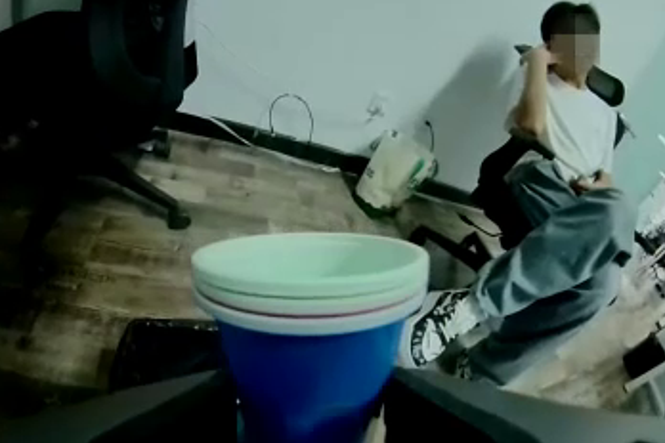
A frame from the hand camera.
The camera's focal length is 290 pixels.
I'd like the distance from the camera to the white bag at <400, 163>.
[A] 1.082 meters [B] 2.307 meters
[A] 1.082 meters
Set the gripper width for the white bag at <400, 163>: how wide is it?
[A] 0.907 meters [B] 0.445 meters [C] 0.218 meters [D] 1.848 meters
[C] 0.218 meters
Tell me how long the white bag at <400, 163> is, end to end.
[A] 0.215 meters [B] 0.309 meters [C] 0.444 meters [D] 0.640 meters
[B] 0.309 meters
